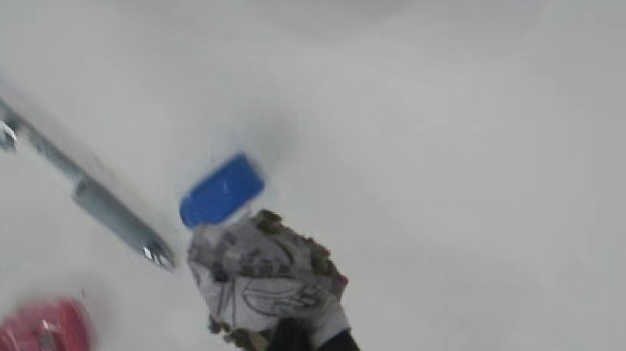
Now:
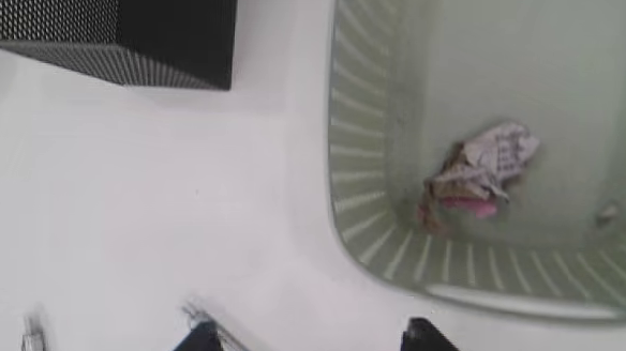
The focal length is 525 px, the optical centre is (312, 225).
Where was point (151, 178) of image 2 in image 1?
out of view
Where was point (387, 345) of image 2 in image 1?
[195, 106]
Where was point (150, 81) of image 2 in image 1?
out of view
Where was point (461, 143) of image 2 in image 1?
out of view
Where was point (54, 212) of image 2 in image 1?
out of view
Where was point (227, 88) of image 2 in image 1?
out of view
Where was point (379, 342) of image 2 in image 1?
[186, 103]
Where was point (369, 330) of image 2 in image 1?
[173, 87]
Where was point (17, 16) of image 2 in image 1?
out of view
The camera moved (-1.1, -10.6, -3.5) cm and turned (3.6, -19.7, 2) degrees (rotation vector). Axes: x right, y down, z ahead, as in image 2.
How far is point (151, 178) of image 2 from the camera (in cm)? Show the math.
Same point in image 1: out of view, so can't triangulate
Depth by eye ≈ 31.6 cm
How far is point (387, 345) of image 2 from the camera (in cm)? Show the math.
Same point in image 1: (195, 106)
Lens distortion: small
Corrected for the turn = (195, 106) rotated by (-3.6, 19.7, -2) degrees = (375, 143)
Shift in y = 143 - 345 = -202 px
Pixels from centre = 143 - 225 = -82 px
Depth = (focal length · move down - pixels from centre · move ahead) / shift = (525 · (-10.6) - (-82) · (-3.5)) / (-202) = (-5565 - 287) / (-202) = -5852 / (-202) = 29.0 cm
